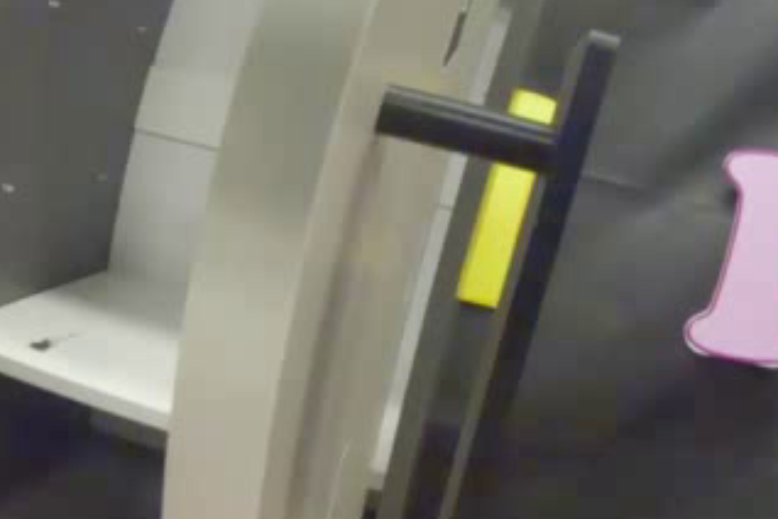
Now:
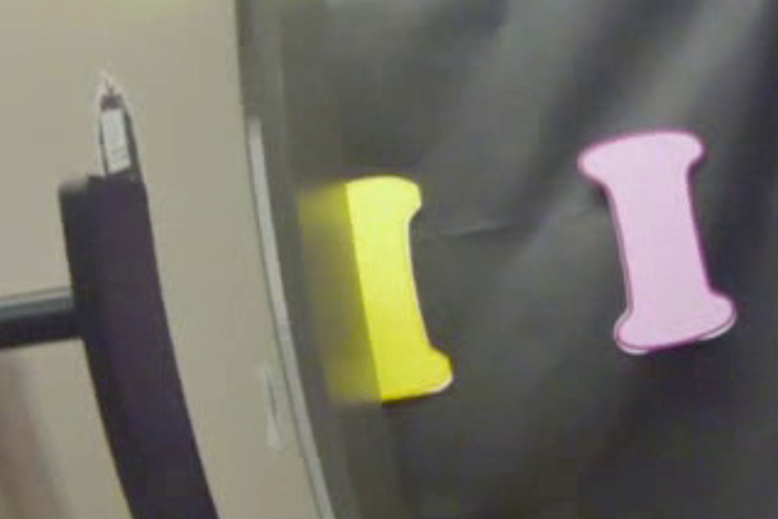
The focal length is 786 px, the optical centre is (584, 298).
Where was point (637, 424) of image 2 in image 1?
[666, 417]
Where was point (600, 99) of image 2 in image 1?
[768, 110]
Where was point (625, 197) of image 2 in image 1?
[752, 208]
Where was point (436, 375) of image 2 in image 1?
[498, 291]
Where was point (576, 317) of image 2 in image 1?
[659, 296]
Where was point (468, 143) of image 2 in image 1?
[633, 101]
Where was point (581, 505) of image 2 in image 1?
[571, 473]
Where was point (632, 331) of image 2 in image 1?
[702, 331]
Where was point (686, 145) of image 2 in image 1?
out of view
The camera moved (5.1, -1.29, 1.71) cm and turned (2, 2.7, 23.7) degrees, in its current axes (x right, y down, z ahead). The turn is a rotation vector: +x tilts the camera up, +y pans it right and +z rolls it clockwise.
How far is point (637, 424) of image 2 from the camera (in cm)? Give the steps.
In image 1: (666, 417)
Lens distortion: too large to triangulate
Depth ≈ 92.2 cm
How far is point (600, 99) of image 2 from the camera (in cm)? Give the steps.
In image 1: (768, 110)
Lens distortion: too large to triangulate
Depth ≈ 89.6 cm
